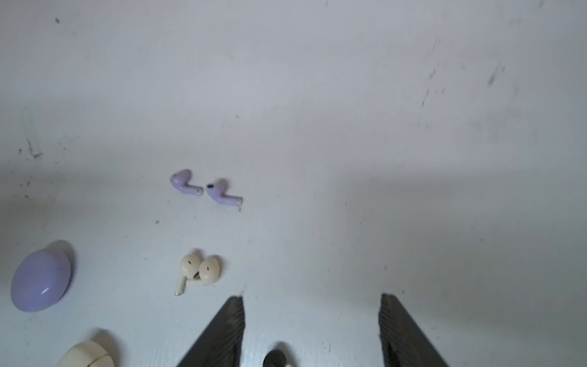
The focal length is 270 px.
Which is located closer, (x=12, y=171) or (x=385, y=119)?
(x=385, y=119)

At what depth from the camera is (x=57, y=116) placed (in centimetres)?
33.7

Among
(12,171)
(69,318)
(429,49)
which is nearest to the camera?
(429,49)

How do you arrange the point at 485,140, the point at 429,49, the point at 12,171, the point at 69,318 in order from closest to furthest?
the point at 485,140
the point at 429,49
the point at 69,318
the point at 12,171

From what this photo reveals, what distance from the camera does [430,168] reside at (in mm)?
202

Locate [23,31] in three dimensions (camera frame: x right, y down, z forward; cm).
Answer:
(-40.0, -21.4, 40.9)

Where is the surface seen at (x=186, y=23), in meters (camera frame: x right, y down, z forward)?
(-0.130, -0.184, 0.321)

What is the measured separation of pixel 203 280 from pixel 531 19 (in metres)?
0.342

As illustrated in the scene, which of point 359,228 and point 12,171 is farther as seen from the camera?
point 12,171

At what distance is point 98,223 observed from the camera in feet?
0.915

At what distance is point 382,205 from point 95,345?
250mm

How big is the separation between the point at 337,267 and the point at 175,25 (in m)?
0.323

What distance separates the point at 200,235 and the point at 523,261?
24.5cm

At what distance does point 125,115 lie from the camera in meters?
0.307

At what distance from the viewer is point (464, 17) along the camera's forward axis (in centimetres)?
22.3

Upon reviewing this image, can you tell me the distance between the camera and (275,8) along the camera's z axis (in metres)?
0.288

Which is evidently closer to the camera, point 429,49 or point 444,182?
point 444,182

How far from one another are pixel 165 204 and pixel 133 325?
0.309ft

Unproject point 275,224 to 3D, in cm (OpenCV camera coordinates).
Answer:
(-1.3, 3.1, 22.7)

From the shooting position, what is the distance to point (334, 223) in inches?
8.40

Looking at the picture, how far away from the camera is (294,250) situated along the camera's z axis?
21.8 centimetres

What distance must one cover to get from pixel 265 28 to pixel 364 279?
25.6 centimetres

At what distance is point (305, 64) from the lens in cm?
25.8
